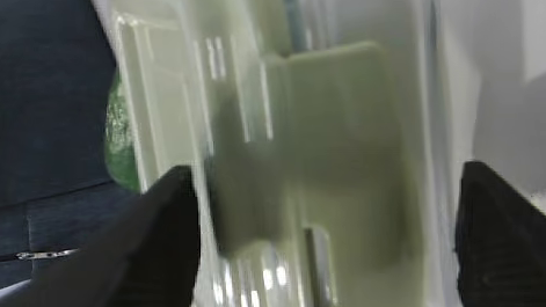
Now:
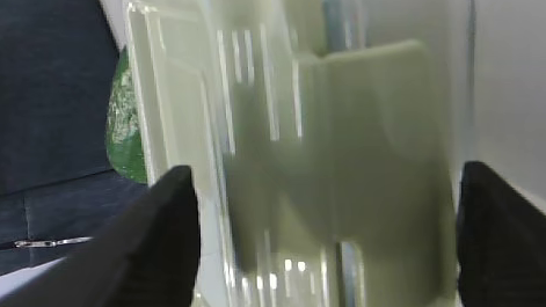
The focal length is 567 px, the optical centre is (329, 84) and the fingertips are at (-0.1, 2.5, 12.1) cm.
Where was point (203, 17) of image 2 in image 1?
[181, 26]
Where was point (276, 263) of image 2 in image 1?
[253, 254]
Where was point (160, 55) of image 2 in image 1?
[148, 64]
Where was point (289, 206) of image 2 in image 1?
[262, 199]
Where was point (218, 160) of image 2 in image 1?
[201, 161]
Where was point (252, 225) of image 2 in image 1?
[231, 219]
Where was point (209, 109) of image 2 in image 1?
[191, 112]
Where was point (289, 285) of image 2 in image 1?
[266, 274]
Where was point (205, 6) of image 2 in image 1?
[182, 16]
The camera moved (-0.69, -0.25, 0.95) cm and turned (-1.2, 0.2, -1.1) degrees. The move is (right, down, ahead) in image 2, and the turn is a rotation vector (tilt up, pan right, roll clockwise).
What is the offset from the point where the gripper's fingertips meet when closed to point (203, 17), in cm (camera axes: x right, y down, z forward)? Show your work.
Same point in image 1: (181, 26)
Lens distortion: small
Without the rotation = (181, 26) rotated by (1.2, -0.2, 1.1) degrees = (180, 11)
Parallax in x = 180 − 203 = -23 px
Pixels from centre = 180 − 329 = -149 px
Depth = (focal length × move right − pixels from centre × move ahead) ÷ parallax = (567 × (-0.69) − (-149) × 0.95) ÷ (-23) = (-391.23 − (-141.55)) ÷ (-23) = -249.68 ÷ (-23) = 10.9 cm
Right of the camera = (x − centre x) × depth ÷ focal length = (203 − 329) × 10.9 ÷ 567 = -2.4 cm
Down from the camera = (y − centre y) × depth ÷ focal length = (17 − 84) × 10.9 ÷ 567 = -1.3 cm
Offset = (right, down, depth) − fingertips = (-2.4, -1.3, 10.9) − (-0.1, 2.5, 12.1) = (-2.3, -3.8, -1.2) cm
Is that point where the fingertips would close? no
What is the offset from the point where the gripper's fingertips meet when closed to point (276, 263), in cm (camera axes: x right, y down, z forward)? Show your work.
Same point in image 1: (253, 254)
Lens distortion: small
Without the rotation = (253, 254) rotated by (1.2, -0.2, 1.1) degrees = (248, 240)
Parallax in x = 248 − 276 = -28 px
Pixels from centre = 248 − 329 = -81 px
Depth = (focal length × move right − pixels from centre × move ahead) ÷ parallax = (567 × (-0.69) − (-81) × 0.95) ÷ (-28) = (-391.23 − (-76.95)) ÷ (-28) = -314.28 ÷ (-28) = 11.2 cm
Right of the camera = (x − centre x) × depth ÷ focal length = (276 − 329) × 11.2 ÷ 567 = -1.0 cm
Down from the camera = (y − centre y) × depth ÷ focal length = (263 − 84) × 11.2 ÷ 567 = 3.5 cm
Offset = (right, down, depth) − fingertips = (-1.0, 3.5, 11.2) − (-0.1, 2.5, 12.1) = (-0.9, 1.0, -0.9) cm
Is that point where the fingertips would close? yes
